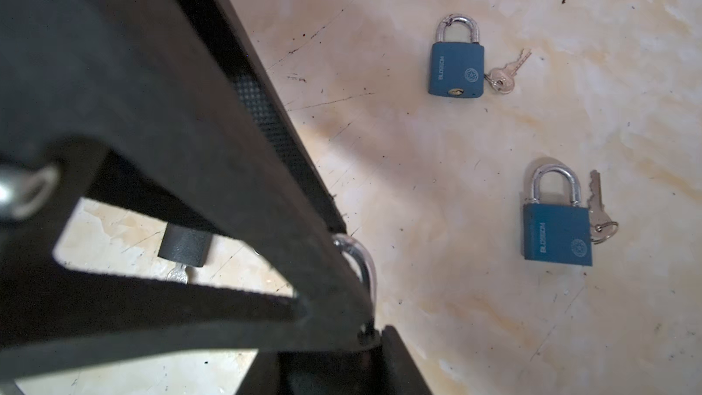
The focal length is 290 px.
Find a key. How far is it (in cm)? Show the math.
Pixel: (603, 226)
Endpoints: (598, 173), (605, 240)
Size in the image = √((605 - 598)² + (240 - 173)²) = 67 px
Physical size ≈ 4.3 cm
Distance = focal length · physical size / size in the image = 290 · 4.3 / 67 = 18.6 cm
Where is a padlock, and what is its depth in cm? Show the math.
Pixel: (556, 226)
Endpoints: (555, 163), (558, 262)
Size in the image = √((558 - 555)² + (262 - 163)²) = 99 px
Physical size ≈ 6.5 cm
Distance = focal length · physical size / size in the image = 290 · 6.5 / 99 = 19.0 cm
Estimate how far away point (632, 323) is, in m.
0.183
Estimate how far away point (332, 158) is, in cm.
21.8
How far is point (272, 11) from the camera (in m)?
0.248
